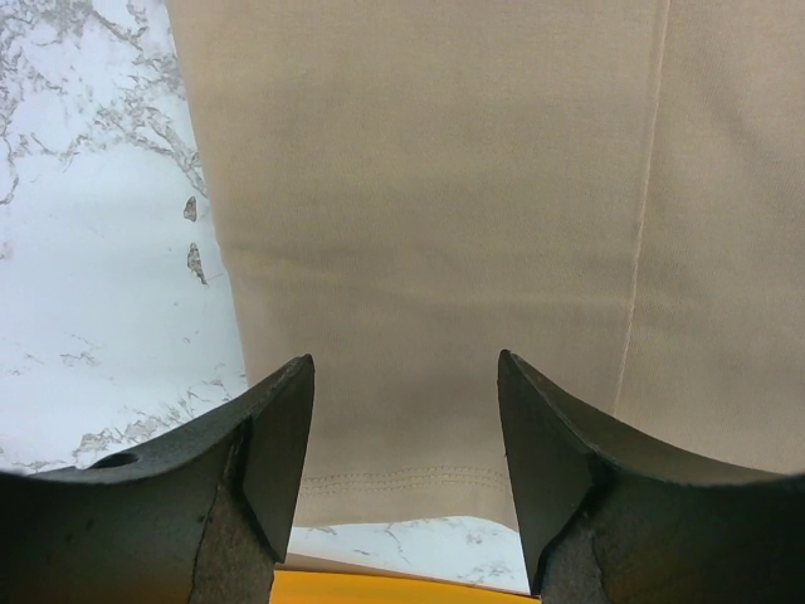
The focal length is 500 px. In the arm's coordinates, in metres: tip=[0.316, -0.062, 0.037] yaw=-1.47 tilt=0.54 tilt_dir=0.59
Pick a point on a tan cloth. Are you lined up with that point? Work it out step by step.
Tan cloth: at (450, 181)
Spot straight below the gripper: (424, 329)
Gap right in the picture ≈ 0.007 m
Gap up in the picture ≈ 0.051 m
Picture right, in the arm's axes = (cos(yaw), sin(yaw)) = (cos(-1.47), sin(-1.47)) = (0.101, -0.995)
Picture up, in the arm's axes = (-sin(yaw), cos(yaw)) = (0.995, 0.101)
Move = gap right * picture right + gap up * picture up = 0.007 * (0.101, -0.995) + 0.051 * (0.995, 0.101) = (0.051, -0.002) m
Target = tip + move = (0.316, -0.062) + (0.051, -0.002) = (0.367, -0.064) m
Distance to move = sqrt(0.051^2 + (-0.002)^2) = 0.051 m
Lined up (within 0.02 m)? 0.051 >= 0.02, so no
